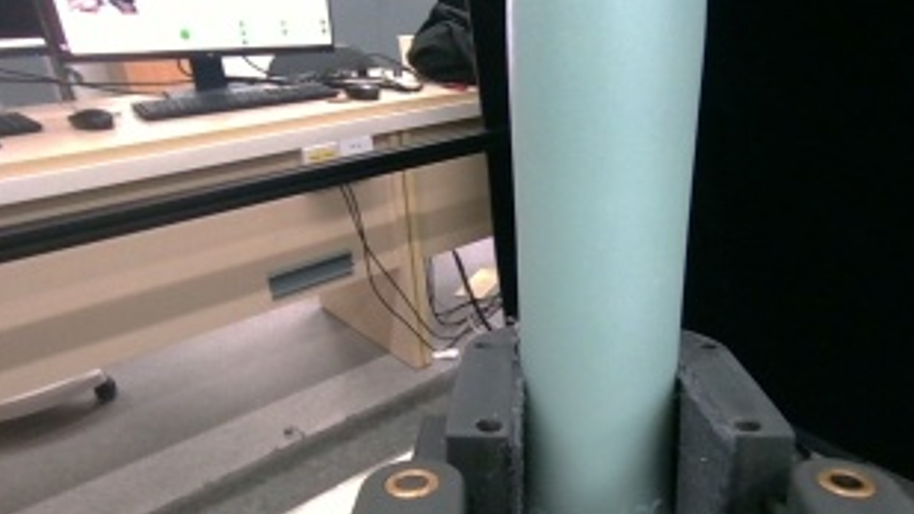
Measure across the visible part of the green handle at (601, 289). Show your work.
Real size ≈ 2.3 cm
Endpoints: (519, 289), (681, 289)
Size in the image = 681 − 519 = 162 px
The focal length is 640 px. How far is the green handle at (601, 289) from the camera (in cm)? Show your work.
Depth = focal length × real size ÷ size in the image = 640 × 2.3 ÷ 162 = 9.1 cm
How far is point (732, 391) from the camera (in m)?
0.087
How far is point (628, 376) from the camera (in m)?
0.089
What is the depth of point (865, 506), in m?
0.067
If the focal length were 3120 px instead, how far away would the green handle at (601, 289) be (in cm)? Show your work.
Depth = focal length × real size ÷ size in the image = 3120 × 2.3 ÷ 162 = 44.3 cm
